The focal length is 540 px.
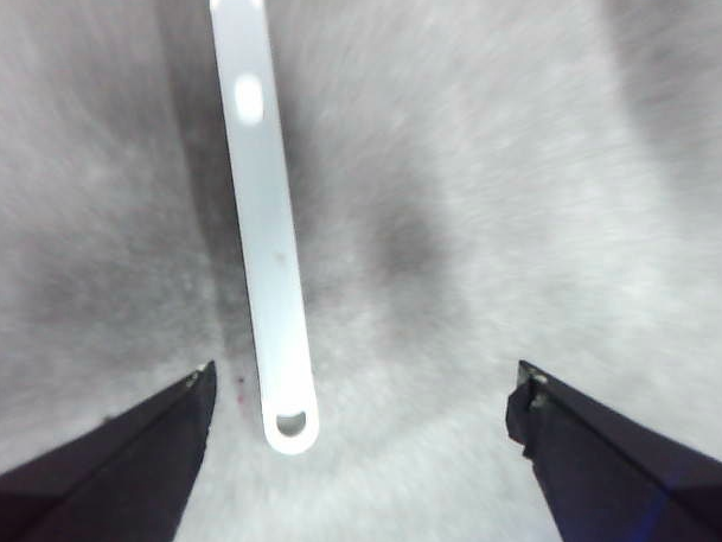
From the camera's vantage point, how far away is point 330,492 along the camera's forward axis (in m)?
0.200

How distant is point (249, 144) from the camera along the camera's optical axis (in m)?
0.192

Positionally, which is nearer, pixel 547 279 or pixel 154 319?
pixel 154 319

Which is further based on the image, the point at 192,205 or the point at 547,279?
the point at 547,279

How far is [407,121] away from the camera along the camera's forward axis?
0.229 m

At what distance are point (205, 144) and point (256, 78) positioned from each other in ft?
0.105

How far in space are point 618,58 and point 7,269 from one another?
0.279 metres

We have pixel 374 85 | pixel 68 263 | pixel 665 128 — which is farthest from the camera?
pixel 665 128

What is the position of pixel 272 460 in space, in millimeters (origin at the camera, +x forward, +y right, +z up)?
(196, -32, -69)

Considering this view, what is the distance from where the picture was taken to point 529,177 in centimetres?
24.3

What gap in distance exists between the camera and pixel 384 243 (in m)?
0.219

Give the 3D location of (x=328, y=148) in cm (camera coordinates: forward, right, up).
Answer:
(21.8, -1.3, 4.9)

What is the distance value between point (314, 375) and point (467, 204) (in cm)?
9.7

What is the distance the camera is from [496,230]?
0.769ft

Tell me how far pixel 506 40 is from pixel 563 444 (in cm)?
20.1

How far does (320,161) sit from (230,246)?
0.162ft

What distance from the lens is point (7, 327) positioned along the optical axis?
0.582ft

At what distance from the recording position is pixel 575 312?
24.1 cm

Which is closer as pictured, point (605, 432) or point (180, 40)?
point (605, 432)

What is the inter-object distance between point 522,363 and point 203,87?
0.155m

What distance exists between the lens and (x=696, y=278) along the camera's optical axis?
26.3 cm

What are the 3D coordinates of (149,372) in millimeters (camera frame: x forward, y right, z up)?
(188, -73, -35)

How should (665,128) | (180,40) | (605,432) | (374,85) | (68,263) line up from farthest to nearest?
(665,128) > (374,85) > (180,40) > (68,263) > (605,432)
